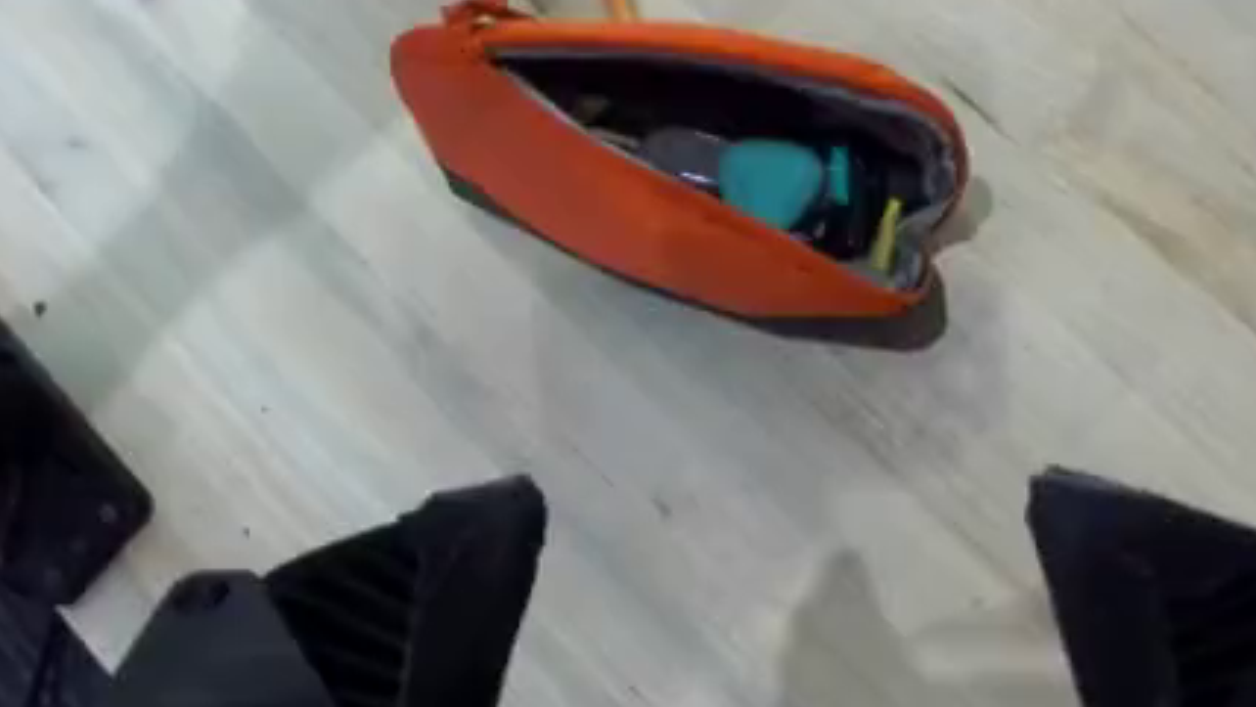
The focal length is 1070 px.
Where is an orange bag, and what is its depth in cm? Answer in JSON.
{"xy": [541, 98], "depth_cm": 37.8}
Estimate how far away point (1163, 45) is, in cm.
42.8
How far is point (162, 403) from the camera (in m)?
0.50
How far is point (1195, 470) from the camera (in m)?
0.41
